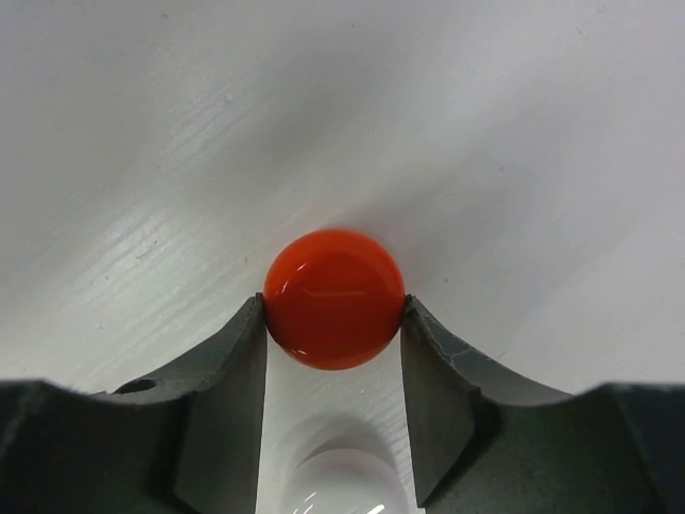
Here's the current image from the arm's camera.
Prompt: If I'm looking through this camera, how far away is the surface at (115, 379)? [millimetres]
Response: 154 mm

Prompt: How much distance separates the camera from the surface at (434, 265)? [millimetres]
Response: 157 mm

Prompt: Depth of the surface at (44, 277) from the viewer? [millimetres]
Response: 147 mm

